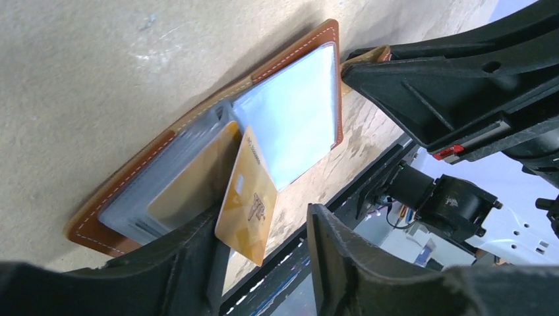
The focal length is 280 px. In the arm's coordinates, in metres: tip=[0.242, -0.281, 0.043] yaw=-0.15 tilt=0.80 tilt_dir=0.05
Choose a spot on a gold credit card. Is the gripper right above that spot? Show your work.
Gold credit card: pixel (194, 191)
Going straight down, the gripper lands at: (255, 196)
Offset right in the picture: about -0.030 m
Offset up in the picture: about 0.022 m
Picture right, in the arm's axes = (cos(yaw), sin(yaw)) = (cos(-0.15), sin(-0.15)) = (0.989, -0.149)
Picture up, in the arm's axes = (-sin(yaw), cos(yaw)) = (0.149, 0.989)
Move = offset right * picture right + offset up * picture up = -0.030 * (0.989, -0.149) + 0.022 * (0.149, 0.989) = (-0.026, 0.026) m
Goal = tip + move = (0.242, -0.281) + (-0.026, 0.026) = (0.216, -0.255) m
Length of the move = sqrt((-0.026)^2 + 0.026^2) = 0.037 m
Lined up (within 0.02 m)? 0.037 >= 0.02, so no
